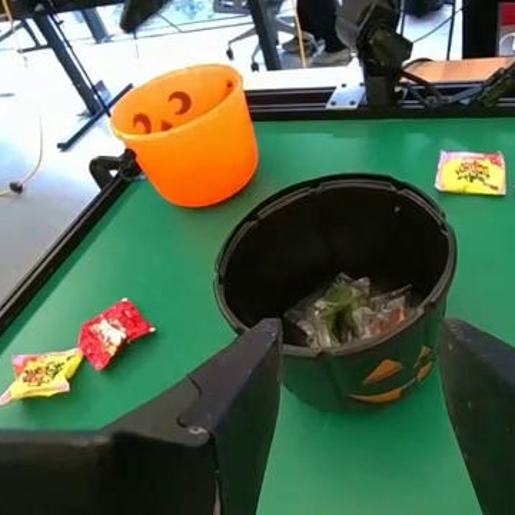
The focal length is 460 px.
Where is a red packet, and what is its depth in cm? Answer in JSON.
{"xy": [119, 326], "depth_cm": 50.0}
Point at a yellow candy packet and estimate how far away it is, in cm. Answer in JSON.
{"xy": [472, 172], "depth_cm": 54.6}
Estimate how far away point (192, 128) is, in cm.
51.9
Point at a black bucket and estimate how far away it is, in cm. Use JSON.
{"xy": [351, 223], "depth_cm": 41.9}
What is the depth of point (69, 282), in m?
0.587
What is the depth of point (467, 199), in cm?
52.8
